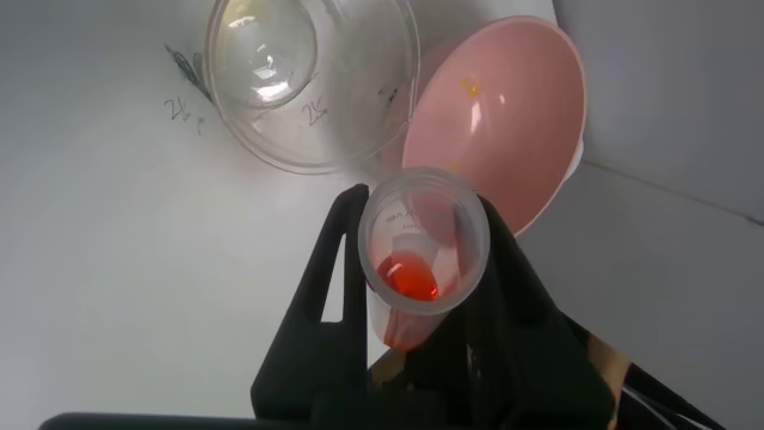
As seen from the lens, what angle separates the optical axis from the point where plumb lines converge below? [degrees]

39

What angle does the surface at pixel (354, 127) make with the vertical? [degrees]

90

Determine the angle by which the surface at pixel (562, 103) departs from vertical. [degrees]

20

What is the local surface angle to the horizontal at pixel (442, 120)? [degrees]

7

